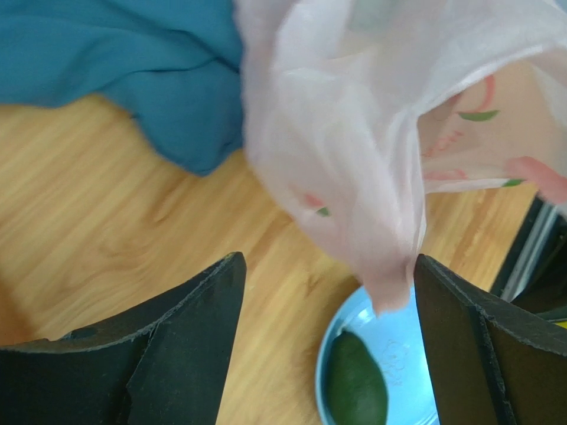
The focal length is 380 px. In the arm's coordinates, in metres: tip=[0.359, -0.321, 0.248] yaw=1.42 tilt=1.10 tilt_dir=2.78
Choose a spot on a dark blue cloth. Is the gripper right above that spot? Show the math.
Dark blue cloth: at (81, 54)
Spot straight below the gripper: (237, 276)
Error right in the picture ~ -0.137 m
Error up in the picture ~ 0.166 m
Picture right, in the arm's axes = (cos(yaw), sin(yaw)) = (cos(1.42), sin(1.42)) = (0.150, 0.989)
Picture up, in the arm's axes = (-sin(yaw), cos(yaw)) = (-0.989, 0.150)
Move = error right * picture right + error up * picture up = -0.137 * (0.150, 0.989) + 0.166 * (-0.989, 0.150) = (-0.185, -0.111) m
Target = tip + move = (0.359, -0.321) + (-0.185, -0.111) = (0.174, -0.432) m
Length of the move = sqrt((-0.185)**2 + (-0.111)**2) = 0.216 m
Lined up (within 0.02 m)? 0.216 >= 0.02, so no
